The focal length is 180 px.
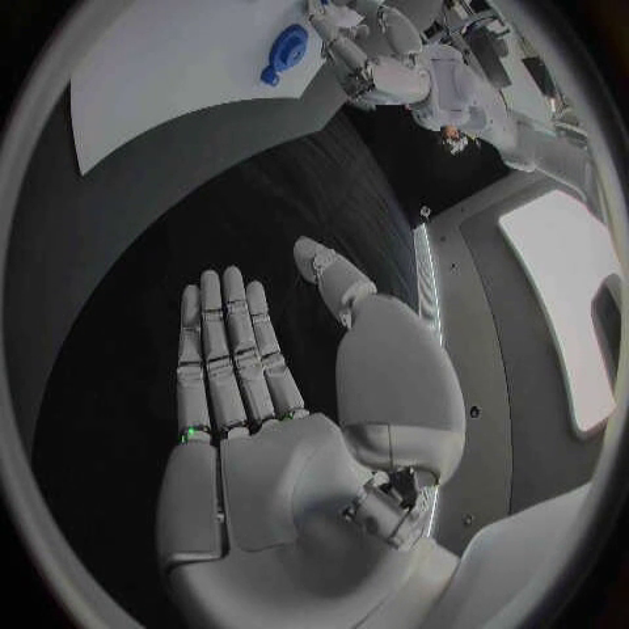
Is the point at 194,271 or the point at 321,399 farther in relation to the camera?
the point at 321,399

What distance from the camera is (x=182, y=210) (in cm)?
48.0

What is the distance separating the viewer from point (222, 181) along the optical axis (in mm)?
592

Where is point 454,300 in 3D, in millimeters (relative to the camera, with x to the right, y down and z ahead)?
(1837, -132, 1806)

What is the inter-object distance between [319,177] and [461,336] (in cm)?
203.8

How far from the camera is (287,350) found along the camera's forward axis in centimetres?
67.2

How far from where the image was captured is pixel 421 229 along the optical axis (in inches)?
101.96

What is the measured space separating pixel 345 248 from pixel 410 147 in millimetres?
2033

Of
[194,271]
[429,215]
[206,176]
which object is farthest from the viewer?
[429,215]

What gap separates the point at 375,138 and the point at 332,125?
0.966 metres

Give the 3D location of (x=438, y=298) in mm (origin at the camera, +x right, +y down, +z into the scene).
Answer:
(1752, -170, 2032)

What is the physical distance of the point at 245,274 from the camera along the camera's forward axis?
2.017 feet

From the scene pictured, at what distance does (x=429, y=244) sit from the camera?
2419 millimetres

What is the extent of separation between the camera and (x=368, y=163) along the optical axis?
1749 millimetres

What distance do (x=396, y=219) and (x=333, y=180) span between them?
1368 millimetres

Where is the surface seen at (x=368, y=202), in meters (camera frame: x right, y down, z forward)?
(0.565, -0.849, 1.507)

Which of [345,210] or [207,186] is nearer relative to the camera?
[207,186]

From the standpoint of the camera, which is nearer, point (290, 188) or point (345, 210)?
point (290, 188)

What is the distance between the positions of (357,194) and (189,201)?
4.250 ft

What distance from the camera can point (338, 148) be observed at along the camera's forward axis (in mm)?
1296

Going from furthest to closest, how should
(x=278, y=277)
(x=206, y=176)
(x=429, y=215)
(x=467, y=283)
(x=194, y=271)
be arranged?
(x=429, y=215), (x=467, y=283), (x=278, y=277), (x=194, y=271), (x=206, y=176)

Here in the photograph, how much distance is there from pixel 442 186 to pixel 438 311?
1.629 metres

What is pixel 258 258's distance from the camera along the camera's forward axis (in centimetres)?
66.1
